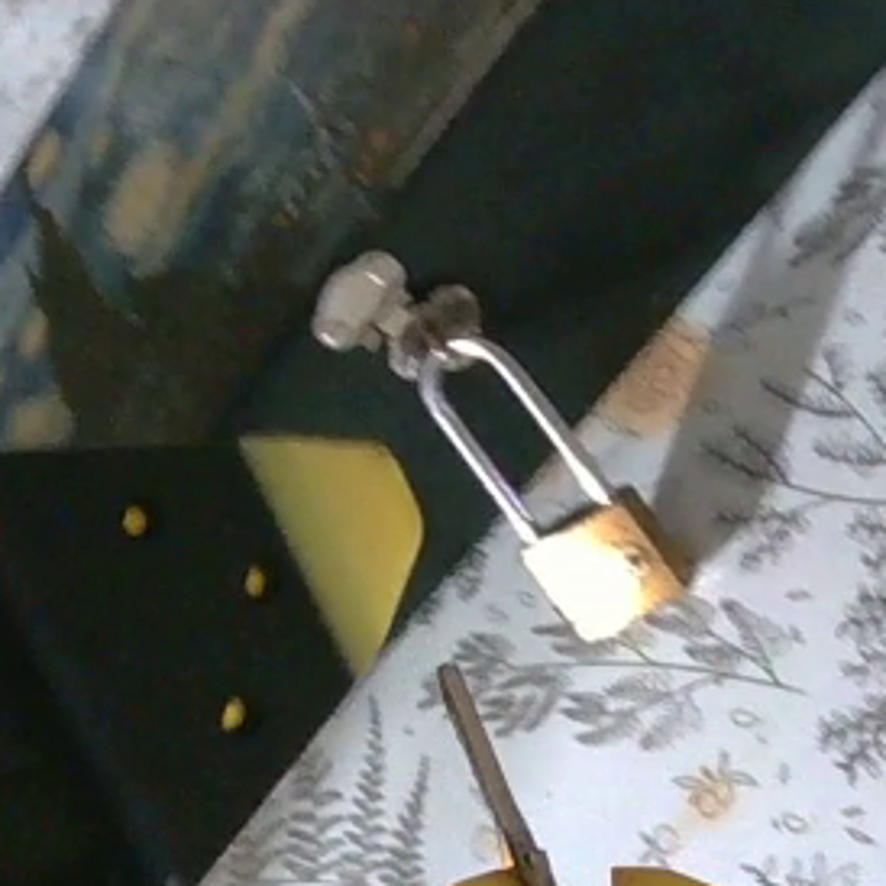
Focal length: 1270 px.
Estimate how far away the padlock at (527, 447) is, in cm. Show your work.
Physical size ≈ 7.2 cm
Endpoints: (454, 337), (640, 617)
Apparent size = sqrt((640 - 454)^2 + (617 - 337)^2) = 336 px
Distance from the camera = focal length * physical size / apparent size = 1270 * 7.2 / 336 = 27.2 cm
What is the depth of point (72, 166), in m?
0.355
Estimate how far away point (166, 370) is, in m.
0.283
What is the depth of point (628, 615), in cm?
27.8
